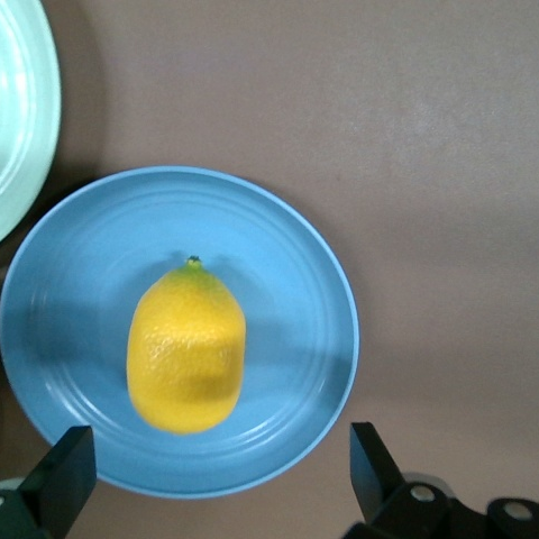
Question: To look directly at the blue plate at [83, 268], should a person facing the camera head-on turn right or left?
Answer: right

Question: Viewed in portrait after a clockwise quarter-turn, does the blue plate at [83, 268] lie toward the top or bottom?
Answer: top

